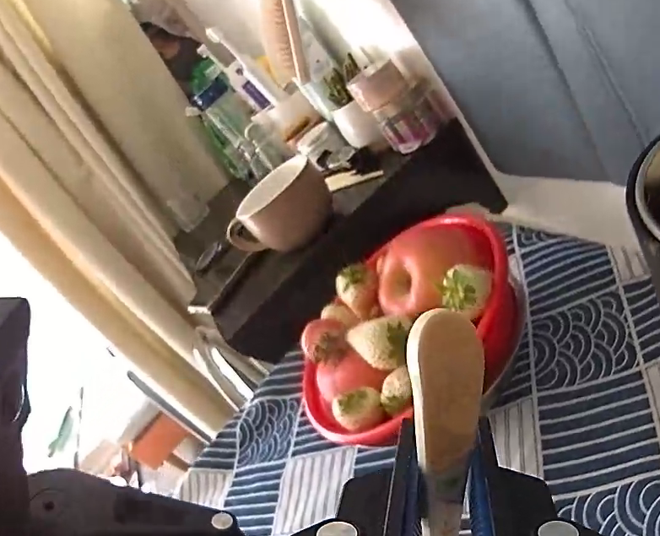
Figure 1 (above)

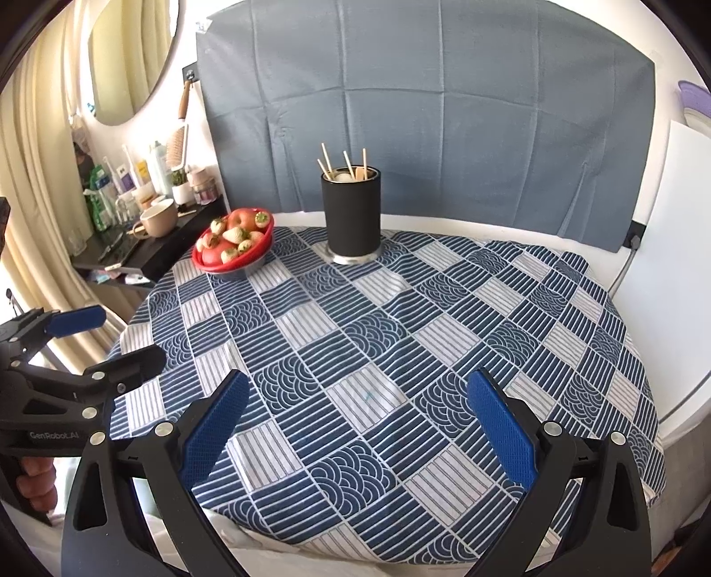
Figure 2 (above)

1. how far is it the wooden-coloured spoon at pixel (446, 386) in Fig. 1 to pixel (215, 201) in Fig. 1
102.5 centimeters
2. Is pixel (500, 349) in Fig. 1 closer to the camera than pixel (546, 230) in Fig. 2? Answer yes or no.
yes
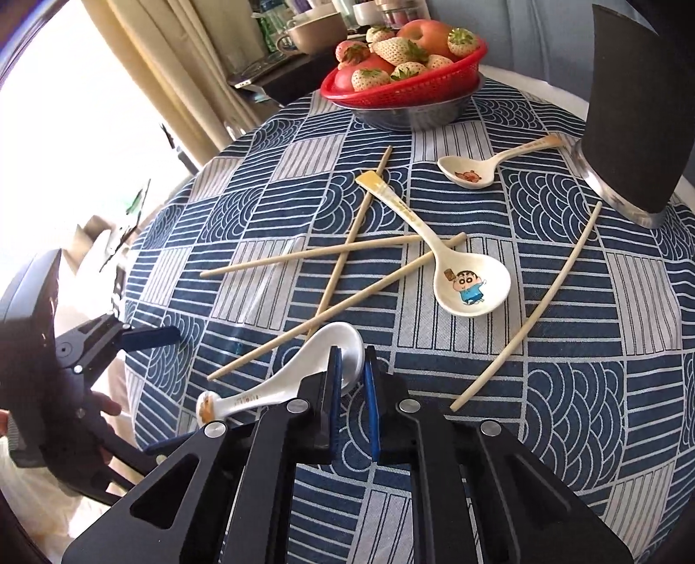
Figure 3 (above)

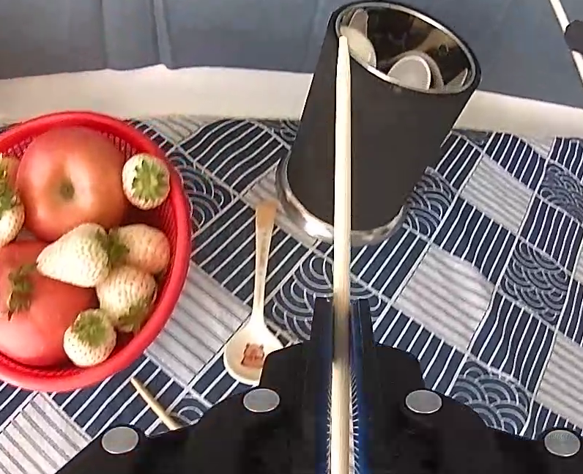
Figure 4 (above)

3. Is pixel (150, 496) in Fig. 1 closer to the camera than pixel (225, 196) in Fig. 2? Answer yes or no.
yes
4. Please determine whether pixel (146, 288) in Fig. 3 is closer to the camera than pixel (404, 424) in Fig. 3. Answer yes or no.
no
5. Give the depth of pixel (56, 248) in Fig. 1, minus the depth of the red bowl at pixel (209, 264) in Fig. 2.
55.0 centimeters
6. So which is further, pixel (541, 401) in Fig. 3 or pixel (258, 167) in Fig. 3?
pixel (258, 167) in Fig. 3
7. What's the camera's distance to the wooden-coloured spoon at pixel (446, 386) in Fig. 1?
9.0 centimeters
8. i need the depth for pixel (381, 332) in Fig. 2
39.4 centimeters
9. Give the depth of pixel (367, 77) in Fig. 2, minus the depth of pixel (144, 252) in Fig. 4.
17.9 centimeters
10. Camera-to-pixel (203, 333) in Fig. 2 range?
40.4 centimeters
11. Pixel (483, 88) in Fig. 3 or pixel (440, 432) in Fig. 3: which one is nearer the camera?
pixel (440, 432) in Fig. 3
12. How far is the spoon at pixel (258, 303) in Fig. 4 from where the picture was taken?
32.0 centimeters
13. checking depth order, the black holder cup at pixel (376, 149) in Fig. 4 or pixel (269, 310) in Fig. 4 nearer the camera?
the black holder cup at pixel (376, 149) in Fig. 4
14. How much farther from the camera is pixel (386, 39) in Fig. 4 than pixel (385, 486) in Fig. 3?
20.7 centimeters
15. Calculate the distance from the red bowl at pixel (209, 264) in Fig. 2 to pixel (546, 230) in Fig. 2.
77.7 centimeters
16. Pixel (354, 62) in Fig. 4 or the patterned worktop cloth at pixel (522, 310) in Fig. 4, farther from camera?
the patterned worktop cloth at pixel (522, 310) in Fig. 4
